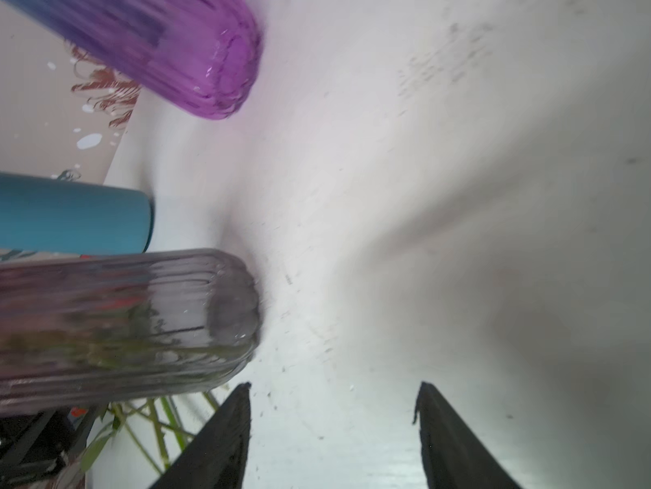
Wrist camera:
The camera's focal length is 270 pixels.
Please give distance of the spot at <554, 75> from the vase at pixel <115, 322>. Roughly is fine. 245 millimetres
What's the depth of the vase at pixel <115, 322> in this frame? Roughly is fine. 168 millimetres
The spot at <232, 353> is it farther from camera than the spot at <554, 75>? yes
